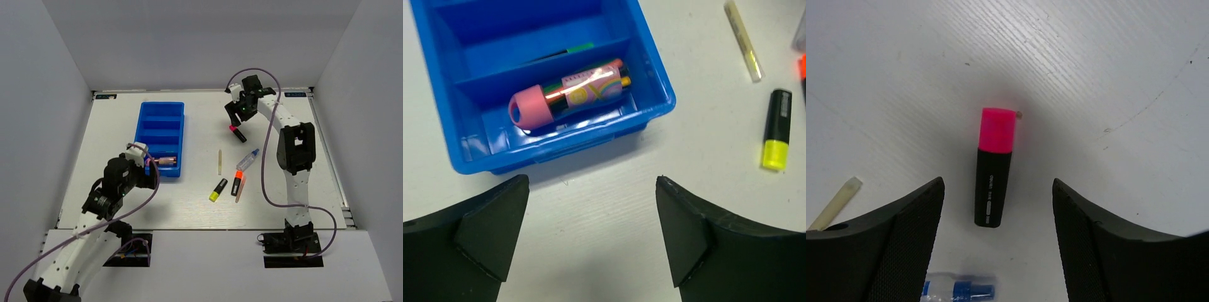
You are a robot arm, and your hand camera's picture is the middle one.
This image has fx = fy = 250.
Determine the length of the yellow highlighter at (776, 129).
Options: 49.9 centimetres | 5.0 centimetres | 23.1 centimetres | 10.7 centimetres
10.7 centimetres
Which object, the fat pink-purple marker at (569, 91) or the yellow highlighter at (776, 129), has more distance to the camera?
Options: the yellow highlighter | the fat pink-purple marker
the yellow highlighter
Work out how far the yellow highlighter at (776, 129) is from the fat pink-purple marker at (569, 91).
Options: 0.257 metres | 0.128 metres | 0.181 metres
0.257 metres
